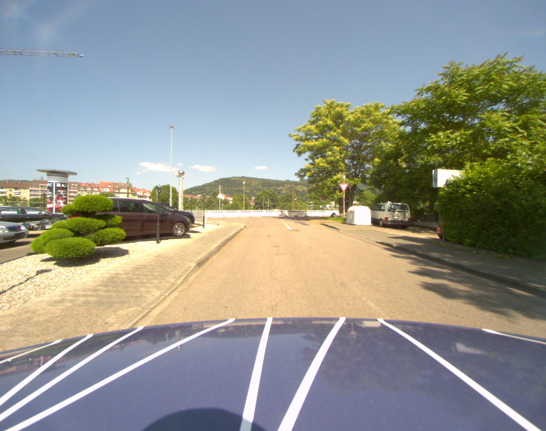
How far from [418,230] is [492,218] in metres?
10.5

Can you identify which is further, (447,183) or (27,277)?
(447,183)

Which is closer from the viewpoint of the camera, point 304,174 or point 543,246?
point 543,246

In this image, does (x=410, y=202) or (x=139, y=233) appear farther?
(x=410, y=202)

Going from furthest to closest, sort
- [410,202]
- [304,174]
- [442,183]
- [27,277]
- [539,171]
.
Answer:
[304,174] > [410,202] > [442,183] > [539,171] > [27,277]

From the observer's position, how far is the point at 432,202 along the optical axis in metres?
17.6

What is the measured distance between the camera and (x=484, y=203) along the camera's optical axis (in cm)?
676

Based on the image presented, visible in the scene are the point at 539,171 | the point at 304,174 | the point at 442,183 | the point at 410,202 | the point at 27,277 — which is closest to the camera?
the point at 27,277

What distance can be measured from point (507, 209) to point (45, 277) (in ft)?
38.4

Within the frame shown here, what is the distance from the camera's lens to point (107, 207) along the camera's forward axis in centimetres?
544

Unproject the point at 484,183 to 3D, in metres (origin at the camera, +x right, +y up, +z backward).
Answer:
(7.32, 1.11, -7.53)

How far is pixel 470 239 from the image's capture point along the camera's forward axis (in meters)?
7.46

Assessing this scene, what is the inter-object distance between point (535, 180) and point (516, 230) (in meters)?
2.91

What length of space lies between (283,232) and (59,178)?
62.6 ft

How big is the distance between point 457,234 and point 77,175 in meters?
26.3

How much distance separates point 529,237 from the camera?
578 cm

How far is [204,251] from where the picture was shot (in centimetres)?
789

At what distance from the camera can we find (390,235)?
12250mm

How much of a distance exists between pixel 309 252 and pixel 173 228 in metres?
5.91

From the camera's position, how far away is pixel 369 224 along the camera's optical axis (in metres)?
17.0

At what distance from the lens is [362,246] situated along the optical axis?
938 cm

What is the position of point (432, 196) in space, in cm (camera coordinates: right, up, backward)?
(1279, 156, -1734)

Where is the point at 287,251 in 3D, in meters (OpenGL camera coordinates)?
(0.53, -1.34, -8.22)
